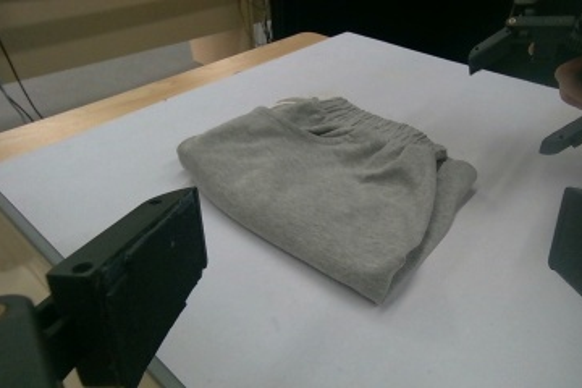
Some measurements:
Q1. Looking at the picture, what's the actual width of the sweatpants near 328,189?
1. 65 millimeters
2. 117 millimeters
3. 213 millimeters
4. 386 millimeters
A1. 3. 213 millimeters

